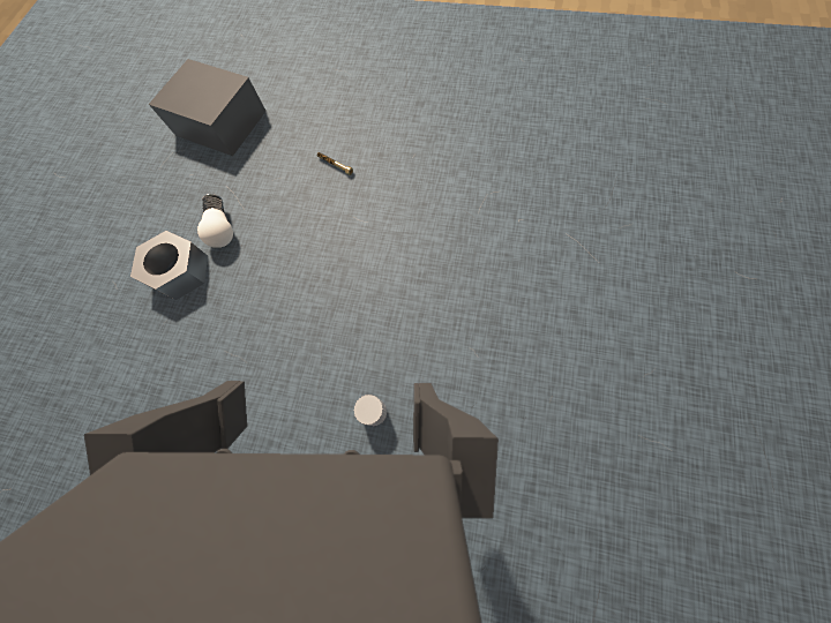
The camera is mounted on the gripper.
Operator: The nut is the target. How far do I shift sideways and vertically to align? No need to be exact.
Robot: left by 6 inches; up by 2 inches
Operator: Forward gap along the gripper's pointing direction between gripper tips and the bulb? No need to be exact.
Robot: 5 inches
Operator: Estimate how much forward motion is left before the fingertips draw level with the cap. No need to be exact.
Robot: 2 inches
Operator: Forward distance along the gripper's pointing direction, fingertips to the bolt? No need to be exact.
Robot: 6 inches
